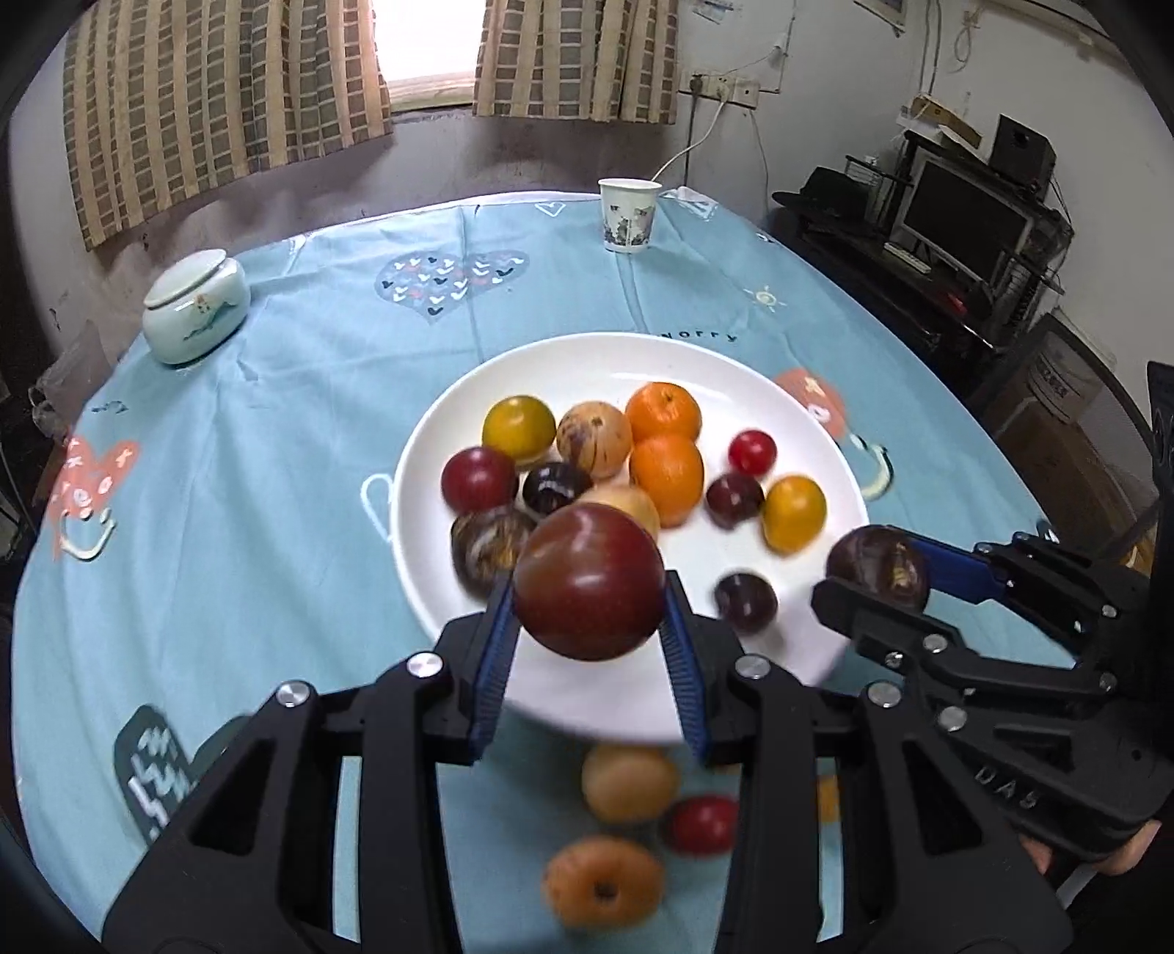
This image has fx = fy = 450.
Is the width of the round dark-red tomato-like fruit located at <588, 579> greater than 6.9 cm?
No.
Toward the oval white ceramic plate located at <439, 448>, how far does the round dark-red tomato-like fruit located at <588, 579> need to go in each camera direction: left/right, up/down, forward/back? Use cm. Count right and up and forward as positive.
(-8.1, 3.5, 14.2)
